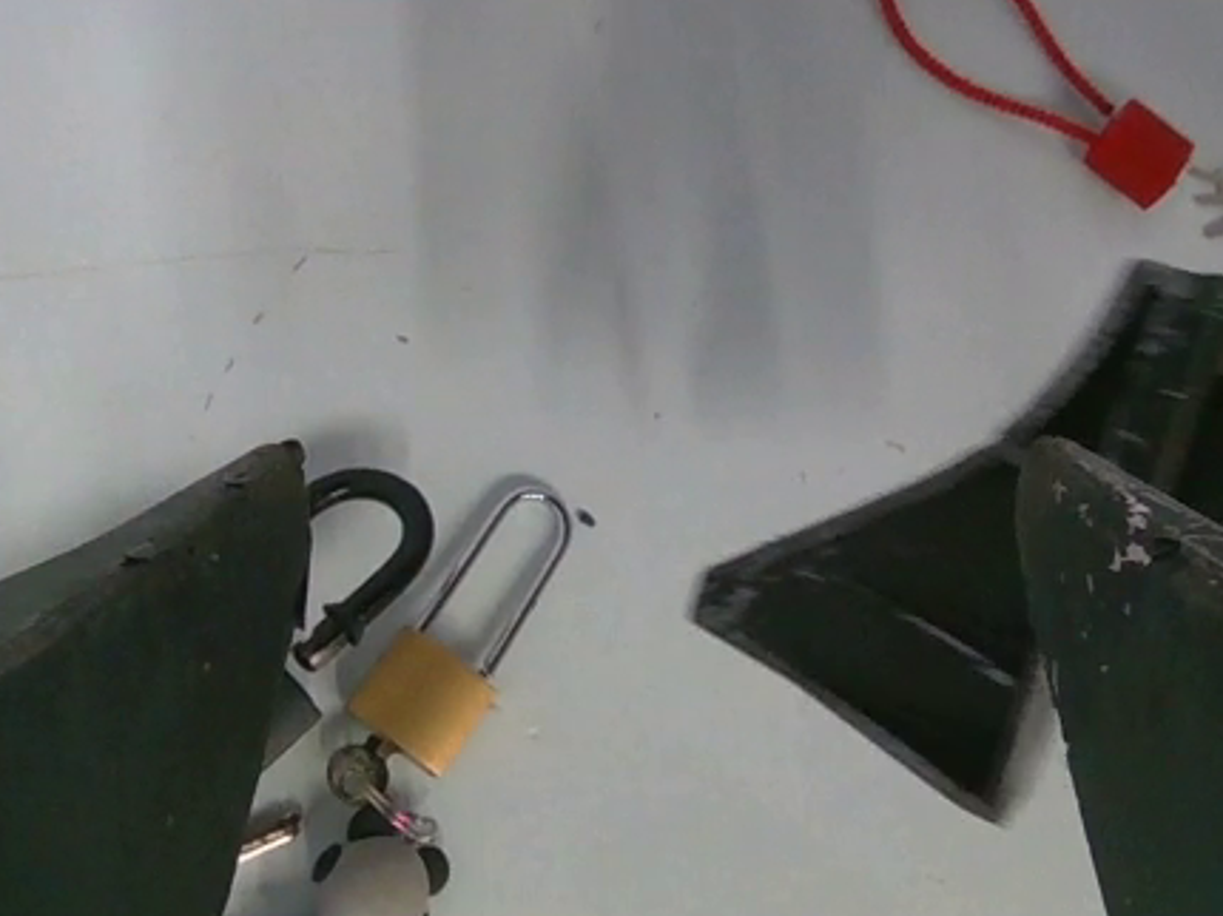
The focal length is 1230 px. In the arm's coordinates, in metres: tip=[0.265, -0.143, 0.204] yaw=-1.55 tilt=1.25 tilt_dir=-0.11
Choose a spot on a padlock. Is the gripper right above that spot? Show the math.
Padlock: at (428, 692)
Going straight down, the gripper lands at: (406, 633)
Offset right in the image ≈ 0.007 m
Offset up in the image ≈ -0.014 m
Image right, in the arm's axes = (cos(yaw), sin(yaw)) = (cos(-1.55), sin(-1.55)) = (0.021, -1.000)
Image up, in the arm's axes = (-sin(yaw), cos(yaw)) = (1.000, 0.021)
Move = offset right * image right + offset up * image up = 0.007 * (0.021, -1.000) + (-0.014) * (1.000, 0.021) = (-0.014, -0.007) m
New position = tip + move = (0.265, -0.143) + (-0.014, -0.007) = (0.251, -0.150) m
Length of the move = sqrt((-0.014)^2 + (-0.007)^2) = 0.016 m
Lined up (within 0.02 m)? 0.016 < 0.02, so yes
